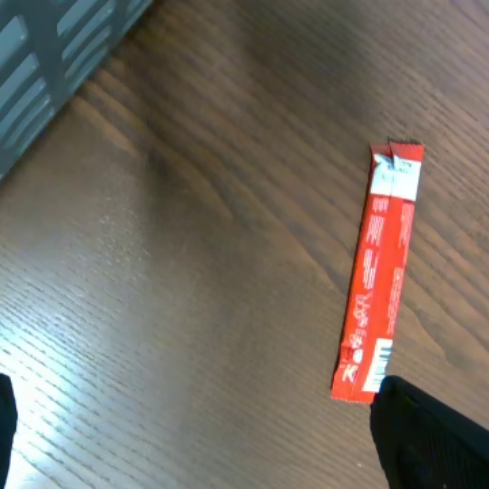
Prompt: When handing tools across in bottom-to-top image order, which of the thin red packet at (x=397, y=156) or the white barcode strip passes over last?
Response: The thin red packet

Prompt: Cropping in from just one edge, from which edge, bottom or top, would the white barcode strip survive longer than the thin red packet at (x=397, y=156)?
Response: Top

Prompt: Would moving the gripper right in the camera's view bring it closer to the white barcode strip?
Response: Yes

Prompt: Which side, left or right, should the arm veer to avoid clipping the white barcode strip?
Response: Left

